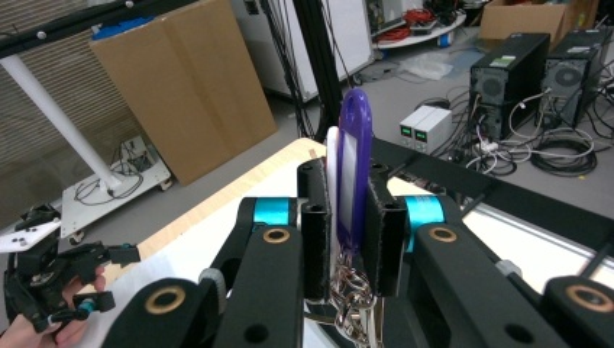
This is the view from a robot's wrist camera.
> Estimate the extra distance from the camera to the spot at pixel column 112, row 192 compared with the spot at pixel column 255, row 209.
74.1 inches more distance.
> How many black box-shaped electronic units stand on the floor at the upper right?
Two
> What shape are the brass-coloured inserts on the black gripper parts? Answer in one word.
Round
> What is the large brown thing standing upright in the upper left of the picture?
It is a large flat piece of cardboard.
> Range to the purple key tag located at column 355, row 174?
It's about 3.5 inches away.
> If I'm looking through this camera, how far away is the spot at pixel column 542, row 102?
Maybe 55.1 inches.
